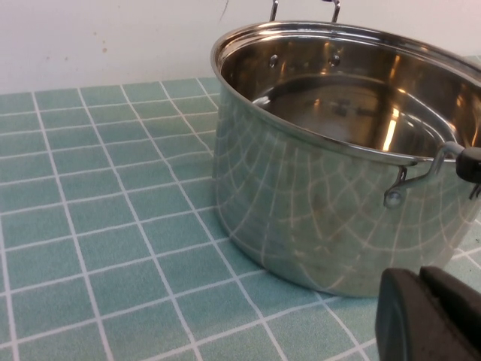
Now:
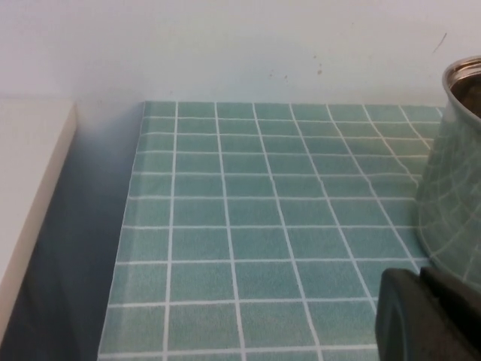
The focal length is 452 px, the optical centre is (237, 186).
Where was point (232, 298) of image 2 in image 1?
[8, 339]
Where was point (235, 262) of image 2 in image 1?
[12, 293]
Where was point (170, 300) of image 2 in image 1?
out of view
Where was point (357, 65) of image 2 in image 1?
[144, 40]
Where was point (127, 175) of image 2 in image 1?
out of view
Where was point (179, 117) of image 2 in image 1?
out of view
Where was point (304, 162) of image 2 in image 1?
[98, 154]
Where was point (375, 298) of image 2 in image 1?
[178, 295]
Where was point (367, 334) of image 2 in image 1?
[169, 338]
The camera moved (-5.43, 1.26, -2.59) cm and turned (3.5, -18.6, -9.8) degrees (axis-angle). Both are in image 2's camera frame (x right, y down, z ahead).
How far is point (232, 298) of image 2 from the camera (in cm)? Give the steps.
Same point in image 1: (8, 339)
Lens distortion: small
Without the rotation = (8, 339) rotated by (-3.5, 18.6, 9.8) degrees = (146, 326)
Shift in x = 146 - 232 = -86 px
Pixels from centre = 146 - 237 = -91 px
Depth = (focal length * move right - pixels from centre * move ahead) / shift = (452 * (-5.43) - (-91) * (-2.59)) / (-86) = (-2454.36 - 235.69) / (-86) = -2690.05 / (-86) = 31.3 cm
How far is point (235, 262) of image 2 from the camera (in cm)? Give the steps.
Same point in image 1: (12, 293)
Lens distortion: small
Without the rotation = (12, 293) rotated by (-3.5, 18.6, 9.8) degrees = (157, 285)
Shift in x = 157 - 235 = -78 px
Pixels from centre = 157 - 237 = -80 px
Depth = (focal length * move right - pixels from centre * move ahead) / shift = (452 * (-5.43) - (-80) * (-2.59)) / (-78) = (-2454.36 - 207.2) / (-78) = -2661.56 / (-78) = 34.1 cm
